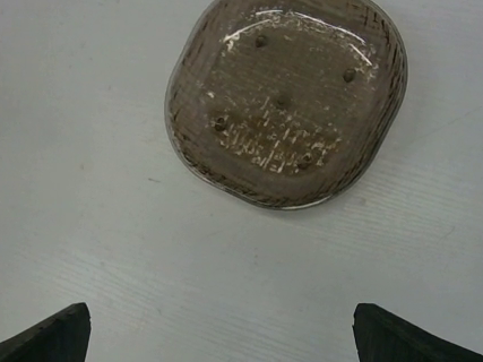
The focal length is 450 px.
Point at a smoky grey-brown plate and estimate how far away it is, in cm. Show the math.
Position in the image: (286, 88)
Edge pixels: (188, 40), (384, 138)
Size in the image = sqrt((384 - 188)**2 + (138 - 40)**2) = 219 px
Real size ~ 14.3 cm
Distance = focal length * real size / size in the image = 450 * 14.3 / 219 = 29.4 cm
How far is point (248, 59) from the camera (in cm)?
29.4
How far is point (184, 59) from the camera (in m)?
0.297
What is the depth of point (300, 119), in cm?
28.8
